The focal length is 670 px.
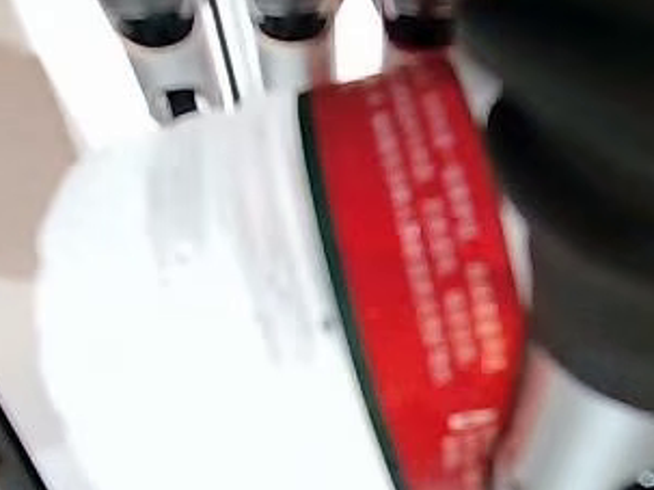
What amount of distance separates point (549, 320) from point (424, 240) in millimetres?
18

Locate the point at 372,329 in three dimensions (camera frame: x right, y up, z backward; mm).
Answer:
(5, -10, -82)

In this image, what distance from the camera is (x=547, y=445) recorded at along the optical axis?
81 millimetres

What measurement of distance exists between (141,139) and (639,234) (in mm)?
66

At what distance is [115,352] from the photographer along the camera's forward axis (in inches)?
3.55

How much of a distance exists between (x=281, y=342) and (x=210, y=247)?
15 mm

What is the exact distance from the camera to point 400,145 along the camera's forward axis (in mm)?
87

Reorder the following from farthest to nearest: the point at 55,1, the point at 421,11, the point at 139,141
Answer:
the point at 55,1, the point at 421,11, the point at 139,141

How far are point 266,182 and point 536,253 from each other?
0.03 m

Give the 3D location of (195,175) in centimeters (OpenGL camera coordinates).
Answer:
(-1.6, 0.8, -9.0)

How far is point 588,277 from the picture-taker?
0.06 meters

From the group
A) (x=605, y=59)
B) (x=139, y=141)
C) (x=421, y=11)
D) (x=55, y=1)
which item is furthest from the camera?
(x=55, y=1)

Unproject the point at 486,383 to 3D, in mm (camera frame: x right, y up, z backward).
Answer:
(20, -17, -83)

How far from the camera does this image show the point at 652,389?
67mm

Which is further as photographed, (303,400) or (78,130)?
(78,130)

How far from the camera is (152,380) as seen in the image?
0.295ft

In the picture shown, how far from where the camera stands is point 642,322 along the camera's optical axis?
0.06m

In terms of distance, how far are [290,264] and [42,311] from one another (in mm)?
34

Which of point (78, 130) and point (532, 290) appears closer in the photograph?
point (532, 290)

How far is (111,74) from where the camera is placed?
0.17 meters

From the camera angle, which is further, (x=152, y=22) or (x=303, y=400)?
(x=152, y=22)

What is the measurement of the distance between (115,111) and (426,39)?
0.08 meters

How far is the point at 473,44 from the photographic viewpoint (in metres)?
0.07
